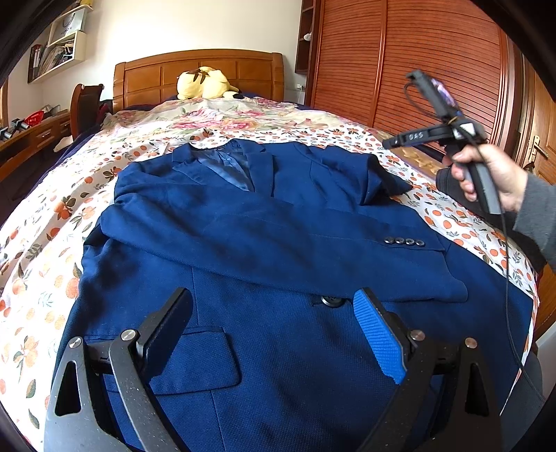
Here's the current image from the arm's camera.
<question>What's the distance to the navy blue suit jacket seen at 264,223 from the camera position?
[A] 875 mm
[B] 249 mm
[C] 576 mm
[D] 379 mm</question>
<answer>[B] 249 mm</answer>
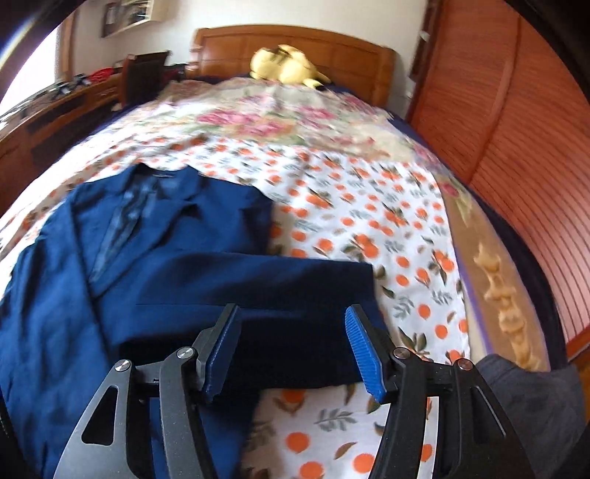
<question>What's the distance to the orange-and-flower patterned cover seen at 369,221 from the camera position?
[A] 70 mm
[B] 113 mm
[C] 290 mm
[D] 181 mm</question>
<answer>[C] 290 mm</answer>
